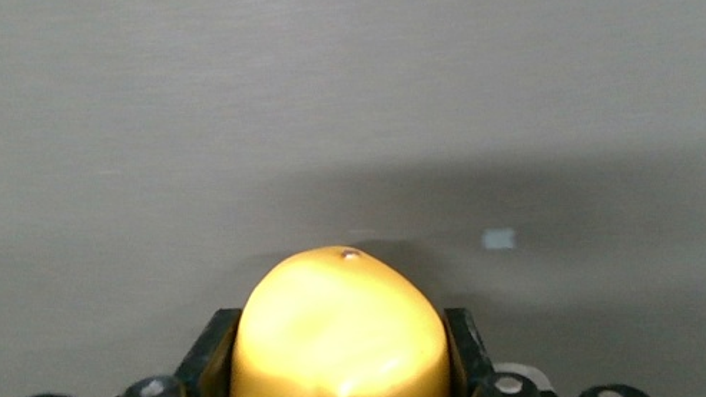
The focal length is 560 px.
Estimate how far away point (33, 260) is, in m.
0.181
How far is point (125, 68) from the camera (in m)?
0.177
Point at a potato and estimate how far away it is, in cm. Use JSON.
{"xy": [340, 351], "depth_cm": 13.3}
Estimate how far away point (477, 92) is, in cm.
17.6
